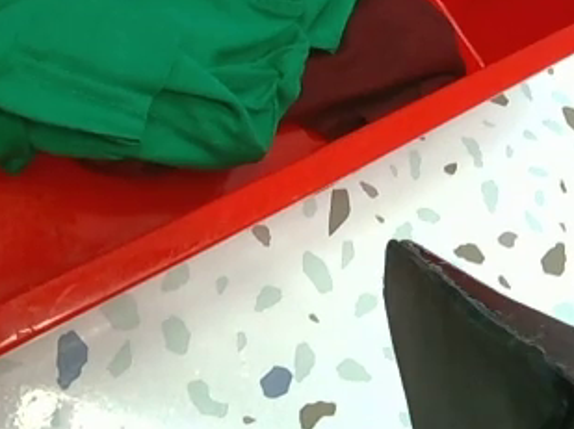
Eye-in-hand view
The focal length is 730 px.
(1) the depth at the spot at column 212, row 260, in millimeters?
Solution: 323 mm
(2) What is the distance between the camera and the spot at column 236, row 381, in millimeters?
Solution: 310 mm
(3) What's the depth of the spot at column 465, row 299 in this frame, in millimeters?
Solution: 113 mm
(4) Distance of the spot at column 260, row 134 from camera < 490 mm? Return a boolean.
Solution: true
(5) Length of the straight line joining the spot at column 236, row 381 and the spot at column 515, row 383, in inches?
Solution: 9.0 in
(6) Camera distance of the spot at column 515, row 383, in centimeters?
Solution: 9.3 cm
